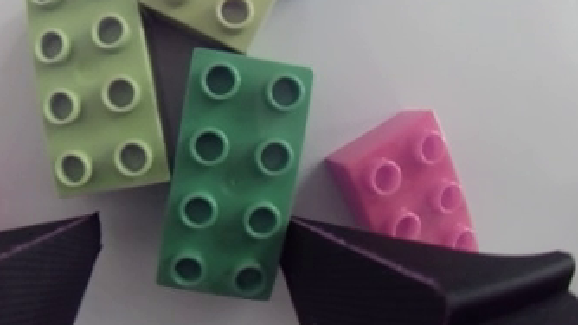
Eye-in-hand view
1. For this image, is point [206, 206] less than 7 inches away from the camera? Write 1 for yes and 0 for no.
1
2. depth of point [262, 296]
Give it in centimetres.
10.0
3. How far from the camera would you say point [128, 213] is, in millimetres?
111
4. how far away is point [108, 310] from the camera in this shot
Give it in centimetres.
11.4
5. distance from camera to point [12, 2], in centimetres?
9.5
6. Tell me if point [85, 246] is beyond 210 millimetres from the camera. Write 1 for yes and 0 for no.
0
